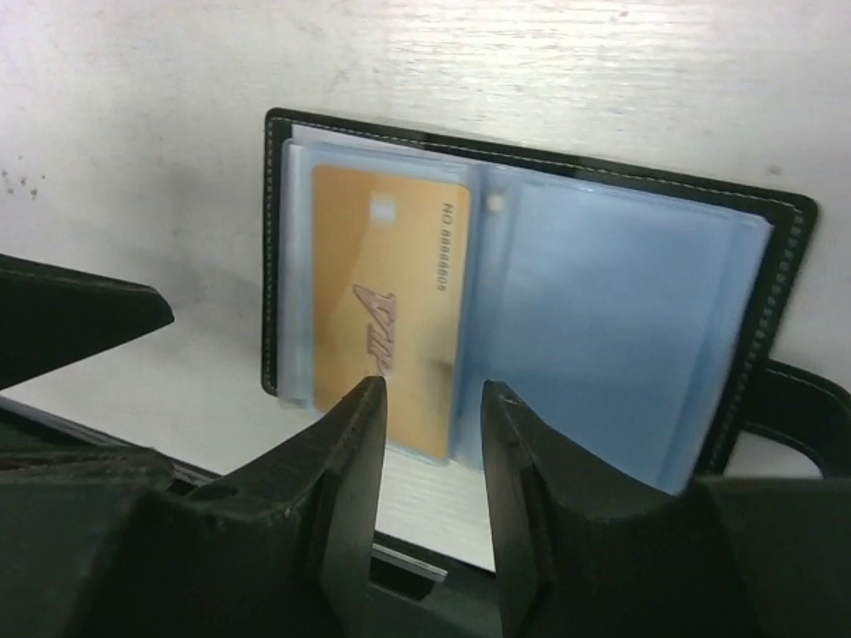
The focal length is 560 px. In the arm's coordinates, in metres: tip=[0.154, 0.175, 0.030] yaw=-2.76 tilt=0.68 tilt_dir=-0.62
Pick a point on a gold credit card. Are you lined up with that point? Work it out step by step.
Gold credit card: pixel (388, 233)
Going straight down, the gripper lands at: (458, 364)
Error right in the picture ≈ -0.023 m
Error up in the picture ≈ 0.037 m
Picture right, in the arm's axes = (cos(yaw), sin(yaw)) = (cos(-2.76), sin(-2.76)) = (-0.928, -0.372)
Picture up, in the arm's axes = (-sin(yaw), cos(yaw)) = (0.372, -0.928)
Move = error right × picture right + error up × picture up = -0.023 × (-0.928, -0.372) + 0.037 × (0.372, -0.928) = (0.035, -0.026) m
Goal = tip + move = (0.154, 0.175) + (0.035, -0.026) = (0.189, 0.149) m
Length of the move = √(0.035² + (-0.026)²) = 0.044 m
Lined up (within 0.02 m)? 0.044 ≥ 0.02, so no
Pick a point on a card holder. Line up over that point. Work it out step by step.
Card holder: pixel (626, 289)
Going straight down, the gripper lands at: (458, 364)
Error right in the picture ≈ 0.044 m
Error up in the picture ≈ 0.027 m
Picture right, in the arm's axes = (cos(yaw), sin(yaw)) = (cos(-2.76), sin(-2.76)) = (-0.928, -0.372)
Picture up, in the arm's axes = (-sin(yaw), cos(yaw)) = (0.372, -0.928)
Move = error right × picture right + error up × picture up = 0.044 × (-0.928, -0.372) + 0.027 × (0.372, -0.928) = (-0.031, -0.041) m
Goal = tip + move = (0.154, 0.175) + (-0.031, -0.041) = (0.123, 0.134) m
Length of the move = √((-0.031)² + (-0.041)²) = 0.051 m
Already lined up (within 0.02 m)? 0.051 ≥ 0.02, so no
